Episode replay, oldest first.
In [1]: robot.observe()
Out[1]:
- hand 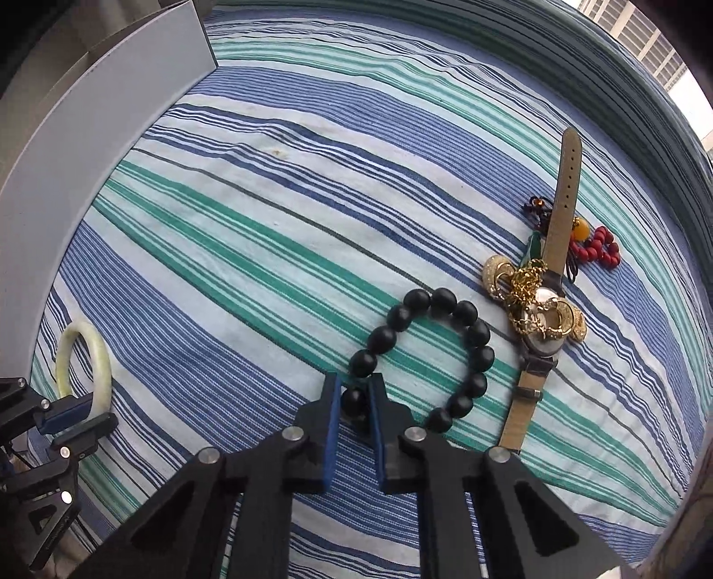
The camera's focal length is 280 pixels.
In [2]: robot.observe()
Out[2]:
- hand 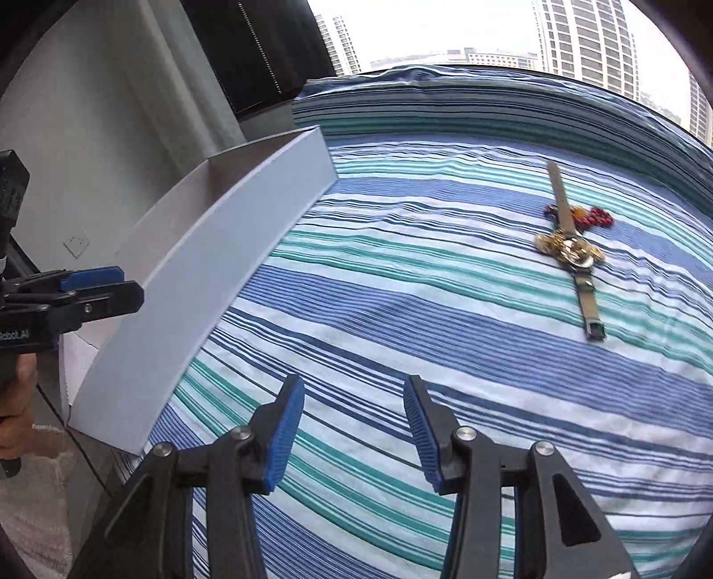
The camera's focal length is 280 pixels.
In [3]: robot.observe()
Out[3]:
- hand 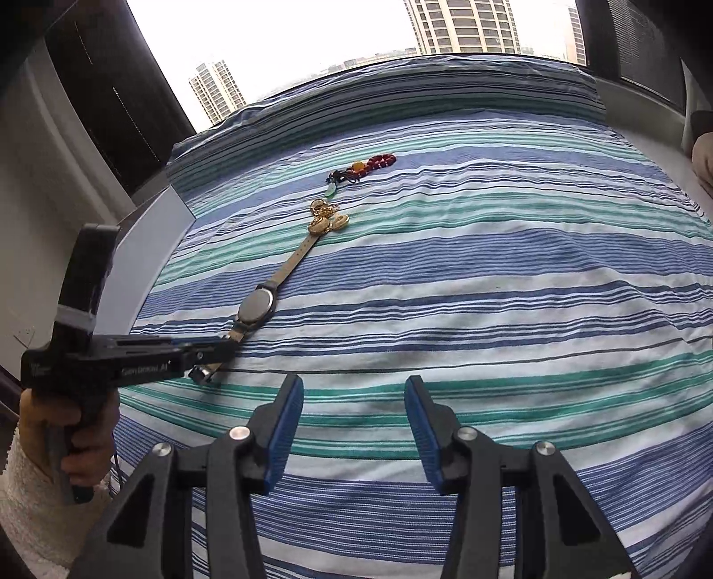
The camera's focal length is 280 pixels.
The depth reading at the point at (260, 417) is 3.3 inches.
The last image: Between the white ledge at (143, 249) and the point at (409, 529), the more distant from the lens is the white ledge at (143, 249).
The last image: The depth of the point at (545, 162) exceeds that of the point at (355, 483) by 4.9 inches.
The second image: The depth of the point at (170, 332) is 9.1 inches.
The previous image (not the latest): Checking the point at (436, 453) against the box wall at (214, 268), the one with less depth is the point at (436, 453).
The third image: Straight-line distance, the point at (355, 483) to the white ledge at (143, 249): 18.0 inches.
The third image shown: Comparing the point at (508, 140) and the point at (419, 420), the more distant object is the point at (508, 140).
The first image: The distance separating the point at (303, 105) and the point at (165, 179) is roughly 4.1 inches.
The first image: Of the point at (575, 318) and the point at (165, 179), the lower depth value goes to the point at (575, 318).
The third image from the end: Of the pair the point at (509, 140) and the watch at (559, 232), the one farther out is the point at (509, 140).
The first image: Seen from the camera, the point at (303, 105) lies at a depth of 5.6 inches.
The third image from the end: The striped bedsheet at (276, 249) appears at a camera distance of 4.9 inches.
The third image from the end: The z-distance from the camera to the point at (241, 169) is 5.3 inches.
